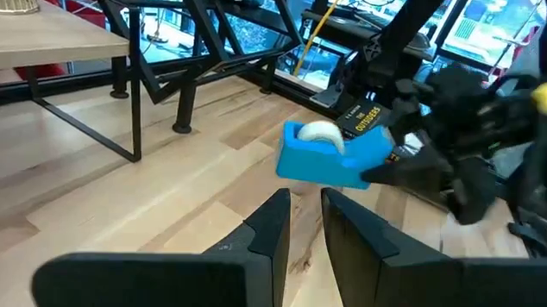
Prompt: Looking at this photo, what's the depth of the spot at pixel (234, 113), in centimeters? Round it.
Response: 56cm.

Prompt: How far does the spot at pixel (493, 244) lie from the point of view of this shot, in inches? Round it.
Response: 16in.

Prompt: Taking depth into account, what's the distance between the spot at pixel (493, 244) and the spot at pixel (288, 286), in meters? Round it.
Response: 0.35m.

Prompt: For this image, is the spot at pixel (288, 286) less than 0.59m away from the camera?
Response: Yes.

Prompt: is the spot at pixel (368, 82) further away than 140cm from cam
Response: No.

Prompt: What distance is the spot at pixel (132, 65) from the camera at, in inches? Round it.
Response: 12in.

